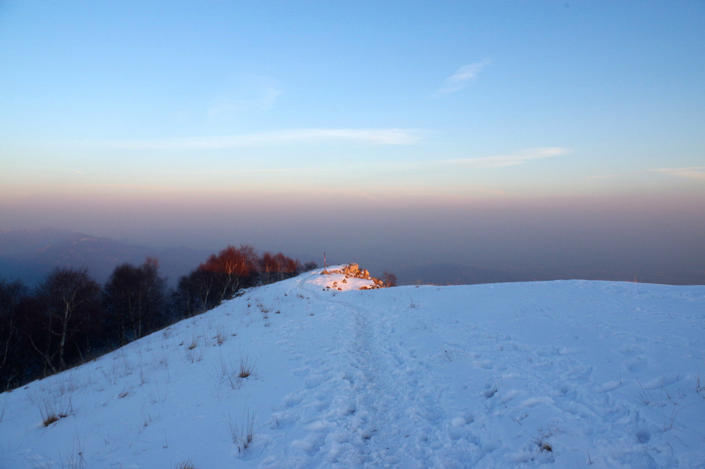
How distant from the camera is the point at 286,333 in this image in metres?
11.4

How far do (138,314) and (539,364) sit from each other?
45943 mm

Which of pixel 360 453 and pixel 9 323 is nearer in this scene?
pixel 360 453

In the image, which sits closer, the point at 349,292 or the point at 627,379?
the point at 627,379

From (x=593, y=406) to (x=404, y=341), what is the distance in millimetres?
5539

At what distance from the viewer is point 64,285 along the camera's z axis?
1096 inches

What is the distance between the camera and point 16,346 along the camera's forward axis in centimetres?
2623

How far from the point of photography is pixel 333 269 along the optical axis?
124ft

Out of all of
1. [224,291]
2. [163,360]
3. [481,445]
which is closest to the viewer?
[481,445]

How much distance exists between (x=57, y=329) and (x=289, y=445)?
39.4m

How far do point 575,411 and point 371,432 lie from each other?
323cm

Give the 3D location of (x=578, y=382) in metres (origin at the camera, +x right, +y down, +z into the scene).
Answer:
(4.03, 2.64, 5.06)

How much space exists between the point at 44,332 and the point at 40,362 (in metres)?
4.07

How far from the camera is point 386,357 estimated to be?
8359 mm

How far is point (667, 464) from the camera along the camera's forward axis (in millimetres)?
3170

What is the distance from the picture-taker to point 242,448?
4.45 m

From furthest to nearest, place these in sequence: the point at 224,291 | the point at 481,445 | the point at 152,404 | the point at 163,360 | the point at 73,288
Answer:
the point at 224,291
the point at 73,288
the point at 163,360
the point at 152,404
the point at 481,445

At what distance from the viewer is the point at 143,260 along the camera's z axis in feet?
147

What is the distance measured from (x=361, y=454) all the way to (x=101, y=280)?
54.3 metres

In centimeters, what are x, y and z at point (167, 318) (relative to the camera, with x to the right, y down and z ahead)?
(-3320, 1520, 5119)

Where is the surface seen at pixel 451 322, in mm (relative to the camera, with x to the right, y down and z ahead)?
(3596, 3202, 10336)

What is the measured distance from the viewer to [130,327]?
37.6 m

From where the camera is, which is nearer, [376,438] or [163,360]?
[376,438]
